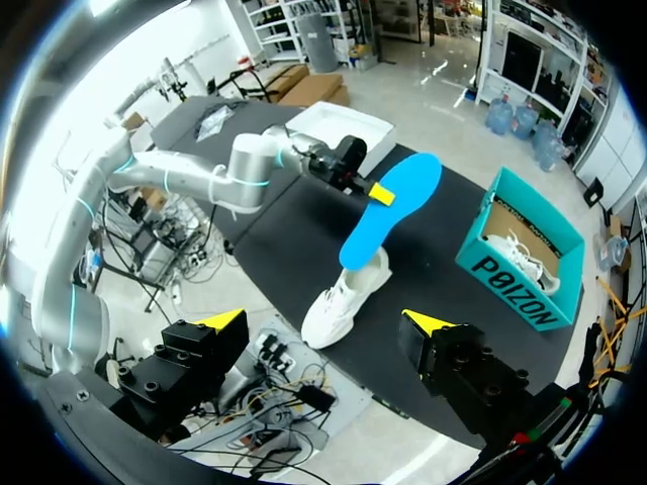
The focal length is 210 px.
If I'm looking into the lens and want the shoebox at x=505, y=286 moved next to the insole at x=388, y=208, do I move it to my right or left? right
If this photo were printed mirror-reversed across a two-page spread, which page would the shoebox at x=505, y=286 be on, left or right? left
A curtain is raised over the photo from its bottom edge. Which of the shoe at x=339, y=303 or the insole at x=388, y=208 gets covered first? the shoe
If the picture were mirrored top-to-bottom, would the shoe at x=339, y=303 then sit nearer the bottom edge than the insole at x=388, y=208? no
